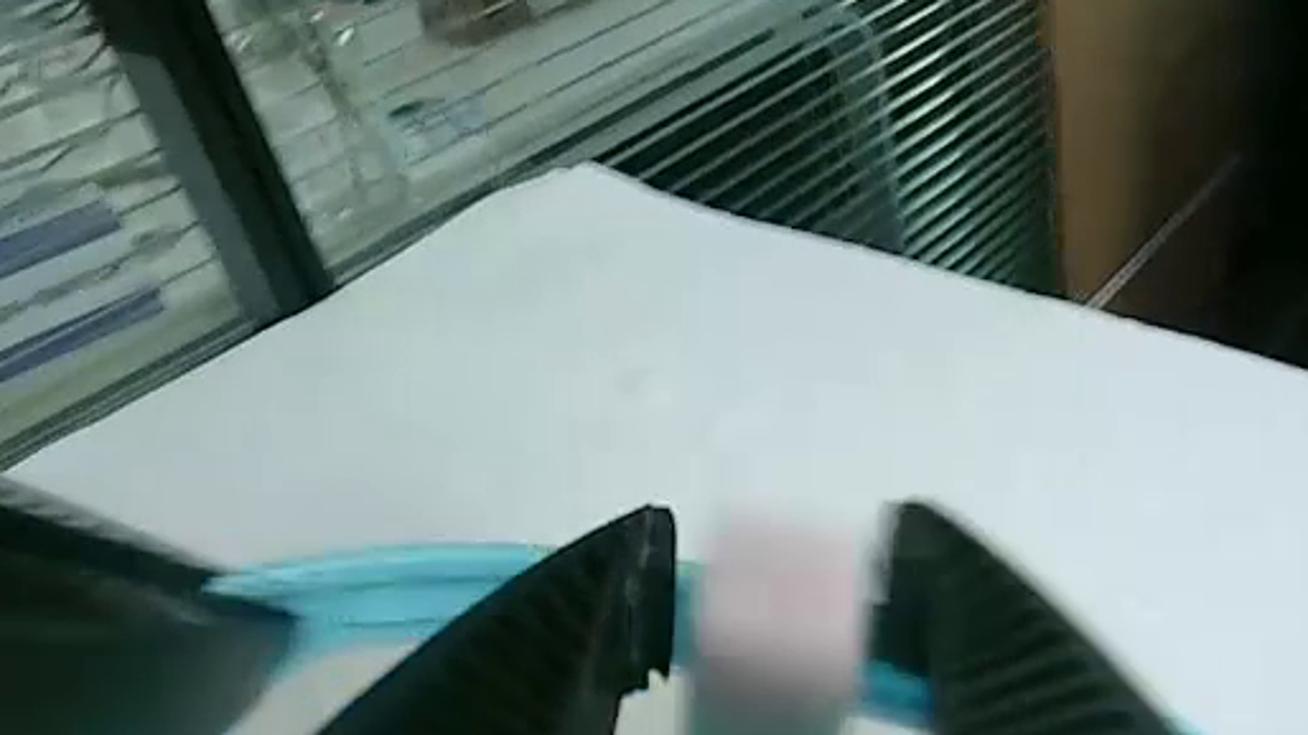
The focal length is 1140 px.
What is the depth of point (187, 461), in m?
0.489
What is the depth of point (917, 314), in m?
0.498
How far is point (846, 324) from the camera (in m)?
0.498
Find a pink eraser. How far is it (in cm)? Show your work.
Position in the image: (785, 593)
Endpoints: (696, 663), (858, 681)
Size in pixels = sqrt((858 - 696)^2 + (681 - 663)^2) = 163 px
Physical size: about 1.9 cm
Depth = focal length * physical size / size in pixels = 1140 * 1.9 / 163 = 13.3 cm
